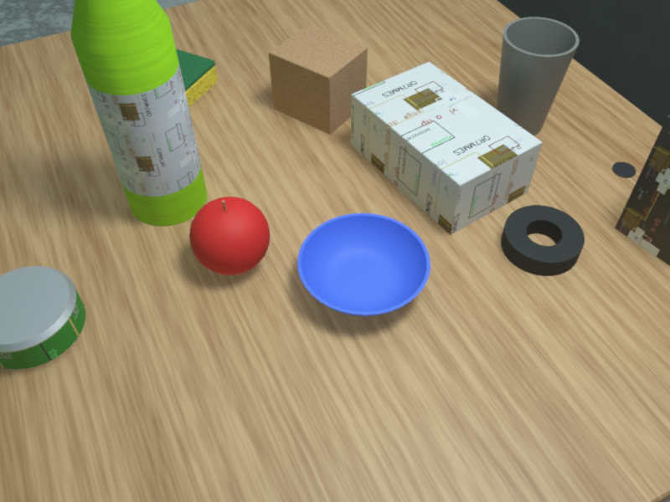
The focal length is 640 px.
So how far is the spot at pixel 504,298 from the box seen at 443,145 (cm)?
Answer: About 14.9 centimeters.
Which sits in front relative to the camera, the spot at pixel 209,240 or the coin seen at 624,170?
Answer: The spot at pixel 209,240.
Given the cup seen at 533,72 and the spot at pixel 51,23, return the one closer to the camera.
Answer: The cup seen at 533,72.
